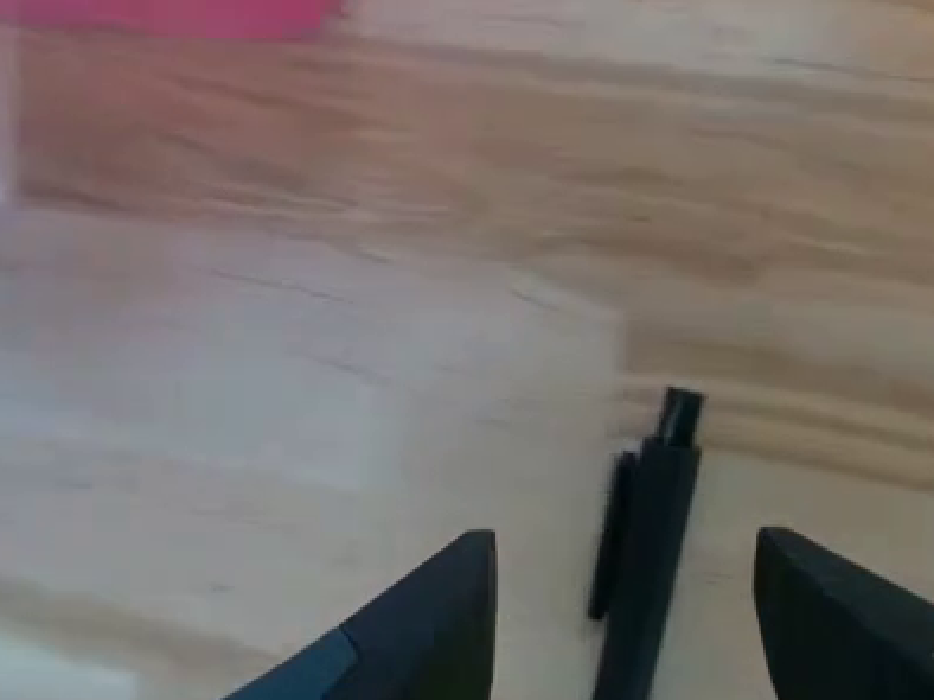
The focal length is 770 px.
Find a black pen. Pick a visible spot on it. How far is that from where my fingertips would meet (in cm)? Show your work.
Where the fingertips would meet: pixel (636, 560), depth ≈ 10.9 cm
Black pen: pixel (638, 537), depth ≈ 13.2 cm
Ahead = object depth - fingertip depth = 13.2 - 10.9 = 2.3 cm
Right of the fingertips ≈ 0.3 cm
Down from the fingertips ≈ 0.0 cm
Total distance = √(ahead² + right² + down²) = √(2.3² + 0.3² + 0.0²) = 2.3 cm
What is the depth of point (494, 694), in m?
0.142
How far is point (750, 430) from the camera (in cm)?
13.0
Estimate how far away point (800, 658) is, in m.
0.090
